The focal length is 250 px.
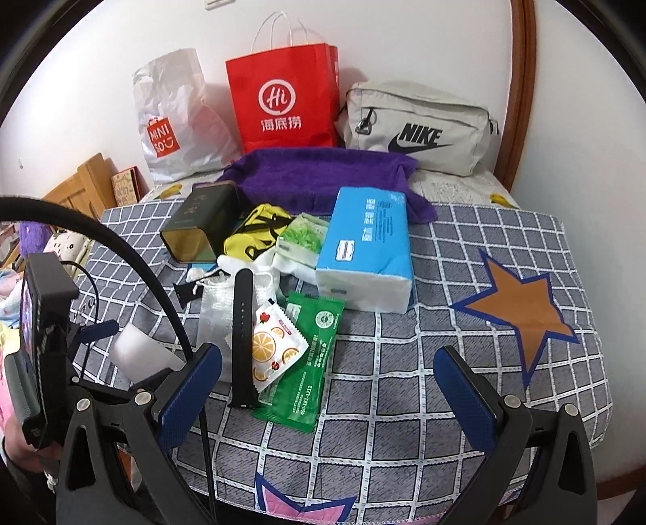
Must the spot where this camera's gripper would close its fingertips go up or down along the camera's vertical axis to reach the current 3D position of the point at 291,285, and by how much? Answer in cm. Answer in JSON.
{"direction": "up", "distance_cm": 2.5}

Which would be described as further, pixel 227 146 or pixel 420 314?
pixel 227 146

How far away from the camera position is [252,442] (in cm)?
16.6

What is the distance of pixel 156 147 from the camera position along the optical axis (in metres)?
0.434

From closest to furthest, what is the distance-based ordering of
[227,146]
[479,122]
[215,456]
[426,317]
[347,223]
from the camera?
[215,456] < [426,317] < [347,223] < [479,122] < [227,146]

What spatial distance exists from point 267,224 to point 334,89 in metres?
0.373

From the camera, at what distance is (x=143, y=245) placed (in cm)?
35.4

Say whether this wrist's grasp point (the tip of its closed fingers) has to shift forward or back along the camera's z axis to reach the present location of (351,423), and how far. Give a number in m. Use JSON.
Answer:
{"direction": "forward", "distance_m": 0.045}

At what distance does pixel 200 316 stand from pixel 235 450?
13.5 centimetres

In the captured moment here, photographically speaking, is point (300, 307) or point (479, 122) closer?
point (300, 307)

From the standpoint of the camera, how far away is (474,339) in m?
0.206

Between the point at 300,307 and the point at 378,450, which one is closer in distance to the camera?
the point at 378,450

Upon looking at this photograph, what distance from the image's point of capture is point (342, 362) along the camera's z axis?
217 millimetres

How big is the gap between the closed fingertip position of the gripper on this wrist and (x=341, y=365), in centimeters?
9.9

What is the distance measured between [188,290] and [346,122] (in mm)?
471

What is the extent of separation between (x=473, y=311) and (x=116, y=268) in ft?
1.757

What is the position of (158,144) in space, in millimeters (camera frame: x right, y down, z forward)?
(-401, -308, 426)

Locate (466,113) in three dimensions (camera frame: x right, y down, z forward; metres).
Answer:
(0.307, -0.359, 0.401)

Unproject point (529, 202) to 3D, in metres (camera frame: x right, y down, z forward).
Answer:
(0.562, -0.202, 0.501)

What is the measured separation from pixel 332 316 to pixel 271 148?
0.445 m

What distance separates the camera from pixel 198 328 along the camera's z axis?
239 millimetres

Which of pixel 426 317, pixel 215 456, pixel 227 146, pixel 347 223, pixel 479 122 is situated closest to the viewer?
pixel 215 456

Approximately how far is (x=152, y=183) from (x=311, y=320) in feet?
3.072

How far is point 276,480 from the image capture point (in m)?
0.143

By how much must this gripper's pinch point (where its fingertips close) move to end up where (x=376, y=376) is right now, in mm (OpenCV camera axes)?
(41, 52, 72)

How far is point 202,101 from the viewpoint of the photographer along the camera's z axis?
41.3 centimetres

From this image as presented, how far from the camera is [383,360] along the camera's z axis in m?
0.215
